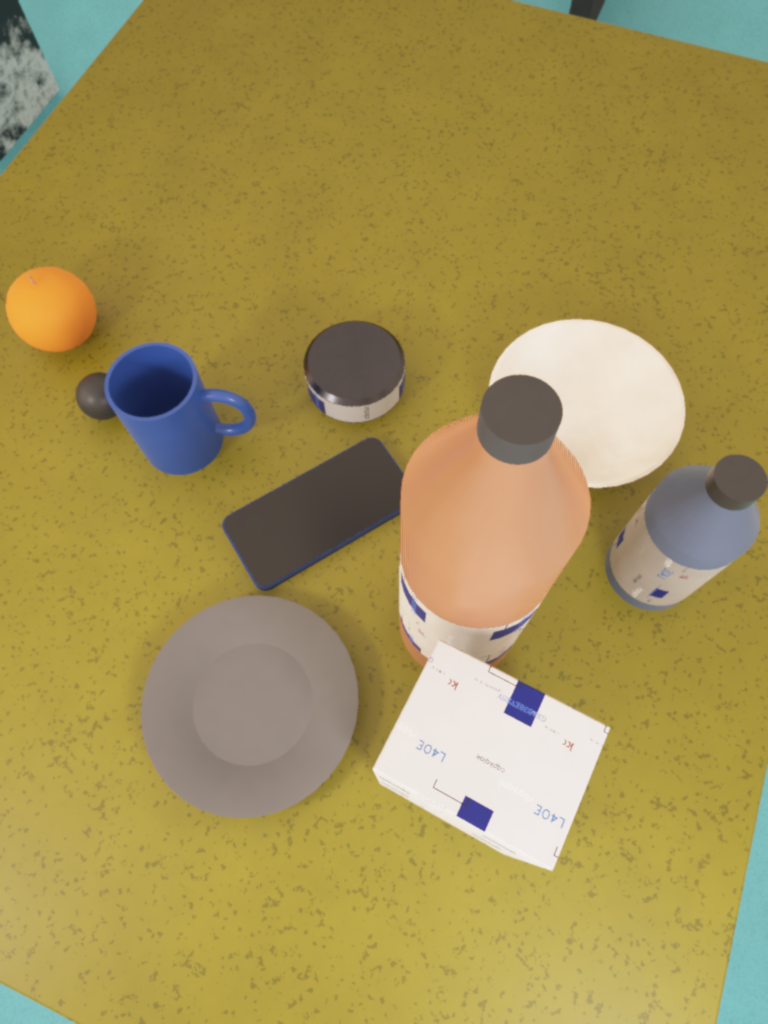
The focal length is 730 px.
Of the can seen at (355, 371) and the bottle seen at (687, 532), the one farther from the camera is the can.
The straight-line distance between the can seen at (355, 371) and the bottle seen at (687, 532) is 29.1 cm.
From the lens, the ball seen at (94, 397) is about 59.3 cm away.
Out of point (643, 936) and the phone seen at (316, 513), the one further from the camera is the phone seen at (316, 513).
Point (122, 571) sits 57.3 cm from the camera.
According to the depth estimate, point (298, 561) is 56.6 cm from the camera.
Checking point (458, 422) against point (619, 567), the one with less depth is point (458, 422).
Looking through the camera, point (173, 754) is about 50.8 cm away.
